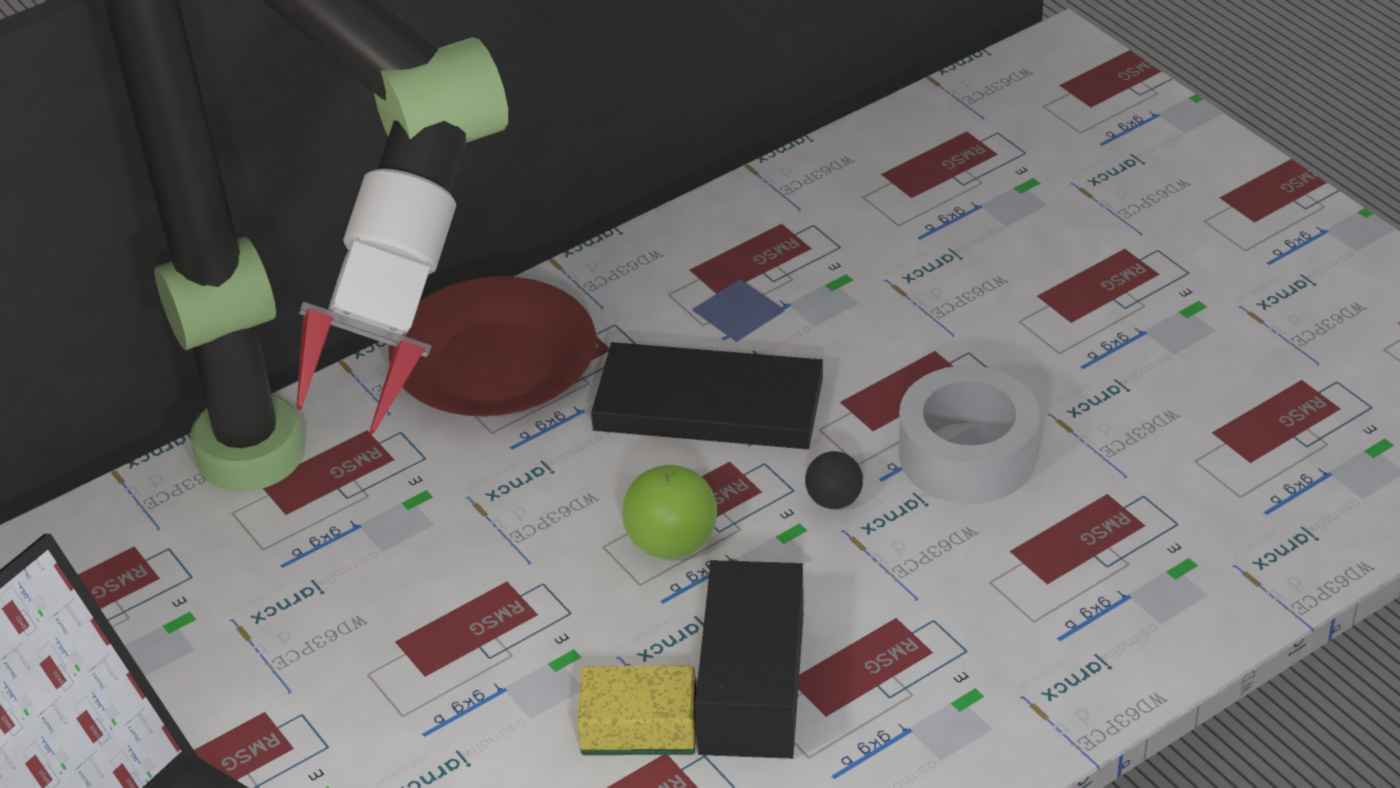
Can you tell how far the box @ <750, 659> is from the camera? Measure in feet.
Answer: ~6.4 ft
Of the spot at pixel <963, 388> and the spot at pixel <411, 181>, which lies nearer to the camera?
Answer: the spot at pixel <411, 181>
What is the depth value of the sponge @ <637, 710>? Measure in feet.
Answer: ~6.4 ft
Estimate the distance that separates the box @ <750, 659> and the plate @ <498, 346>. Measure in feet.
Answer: ~1.6 ft
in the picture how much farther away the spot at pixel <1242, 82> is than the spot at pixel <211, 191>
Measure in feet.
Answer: ~6.1 ft
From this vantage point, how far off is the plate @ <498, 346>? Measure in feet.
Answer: ~7.6 ft
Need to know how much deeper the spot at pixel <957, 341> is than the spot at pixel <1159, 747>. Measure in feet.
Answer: ~1.0 ft
